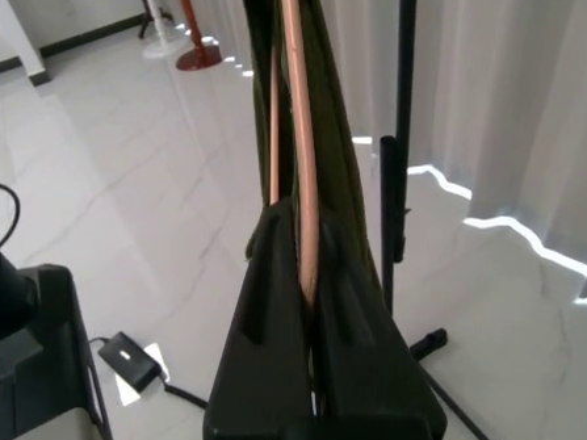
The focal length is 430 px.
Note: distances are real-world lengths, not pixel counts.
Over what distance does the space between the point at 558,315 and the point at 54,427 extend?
1.31 meters

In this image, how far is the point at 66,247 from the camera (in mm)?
1771

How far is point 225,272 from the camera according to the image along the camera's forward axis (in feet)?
5.05

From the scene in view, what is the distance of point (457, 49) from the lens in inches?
52.40

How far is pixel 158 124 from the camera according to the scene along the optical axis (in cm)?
246.9

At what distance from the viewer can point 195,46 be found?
325.3cm

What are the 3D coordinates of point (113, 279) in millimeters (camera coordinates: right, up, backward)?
(-694, -229, -1591)

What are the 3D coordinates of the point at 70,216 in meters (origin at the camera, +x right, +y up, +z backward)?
(-1.059, 0.019, -1.939)

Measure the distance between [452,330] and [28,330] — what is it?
1132 mm

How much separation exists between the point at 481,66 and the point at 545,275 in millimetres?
658

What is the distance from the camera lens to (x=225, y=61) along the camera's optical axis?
116.87 inches

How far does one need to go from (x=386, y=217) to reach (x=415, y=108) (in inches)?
36.97

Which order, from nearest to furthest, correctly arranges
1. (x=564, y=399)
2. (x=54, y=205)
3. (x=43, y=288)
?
(x=43, y=288) < (x=564, y=399) < (x=54, y=205)

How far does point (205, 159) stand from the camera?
2116 mm

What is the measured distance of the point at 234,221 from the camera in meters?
1.74

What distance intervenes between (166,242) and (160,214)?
0.627ft

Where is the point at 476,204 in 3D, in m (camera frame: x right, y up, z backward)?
(0.614, 0.053, -1.479)

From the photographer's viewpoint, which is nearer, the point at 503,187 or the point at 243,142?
the point at 503,187

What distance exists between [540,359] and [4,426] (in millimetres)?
1225

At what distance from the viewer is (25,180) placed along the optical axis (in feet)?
7.35

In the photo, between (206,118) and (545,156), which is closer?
(545,156)

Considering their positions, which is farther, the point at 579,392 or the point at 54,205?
the point at 54,205

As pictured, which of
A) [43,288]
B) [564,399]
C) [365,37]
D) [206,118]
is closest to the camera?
[43,288]
